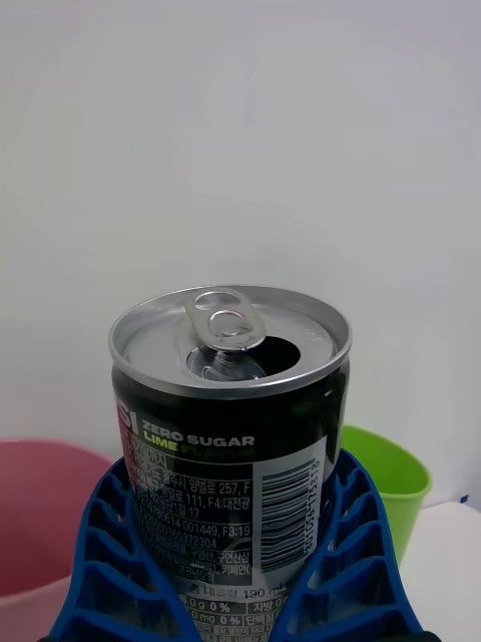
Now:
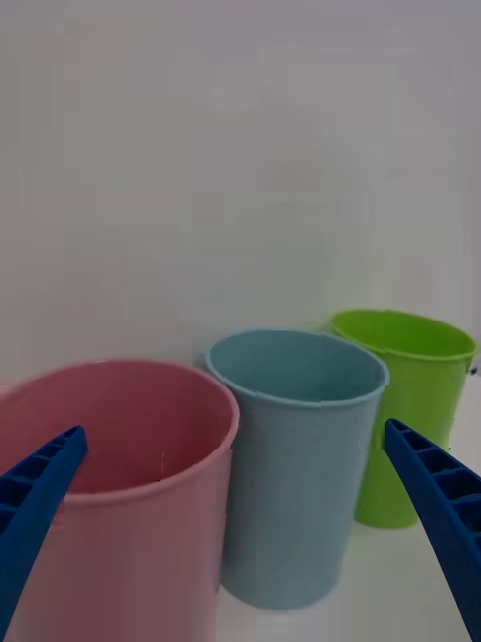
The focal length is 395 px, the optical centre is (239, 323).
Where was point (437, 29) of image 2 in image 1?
[427, 172]
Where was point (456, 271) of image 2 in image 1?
[444, 392]
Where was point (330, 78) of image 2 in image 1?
[313, 204]
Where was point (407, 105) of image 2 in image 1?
[393, 233]
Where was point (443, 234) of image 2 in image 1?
[429, 354]
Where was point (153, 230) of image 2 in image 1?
[116, 320]
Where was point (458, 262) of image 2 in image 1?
[446, 383]
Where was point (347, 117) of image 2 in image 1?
[328, 239]
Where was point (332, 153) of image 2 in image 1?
[310, 269]
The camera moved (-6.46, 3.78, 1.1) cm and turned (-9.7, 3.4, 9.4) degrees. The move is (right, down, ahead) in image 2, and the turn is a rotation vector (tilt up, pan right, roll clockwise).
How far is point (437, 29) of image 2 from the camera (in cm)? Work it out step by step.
Same point in image 1: (427, 172)
Lens distortion: small
Corrected for the turn = (427, 172) rotated by (9.7, -3.4, -9.4) degrees = (380, 65)
Shift in x = 380 − 437 = -57 px
Pixels from centre = 380 − 239 = 141 px
Depth = (focal length × move right − pixels from centre × move ahead) / shift = (395 × (-6.46) − 141 × 1.1) / (-57) = (-2551.7 − 155.1) / (-57) = -2706.8 / (-57) = 47.5 cm
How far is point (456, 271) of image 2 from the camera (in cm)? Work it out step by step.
Same point in image 1: (444, 392)
Lens distortion: small
Corrected for the turn = (444, 392) rotated by (9.7, -3.4, -9.4) degrees = (416, 293)
Shift in x = 416 − 456 = -40 px
Pixels from centre = 416 − 239 = 177 px
Depth = (focal length × move right − pixels from centre × move ahead) / shift = (395 × (-6.46) − 177 × 1.1) / (-40) = (-2551.7 − 194.7) / (-40) = -2746.4 / (-40) = 68.7 cm
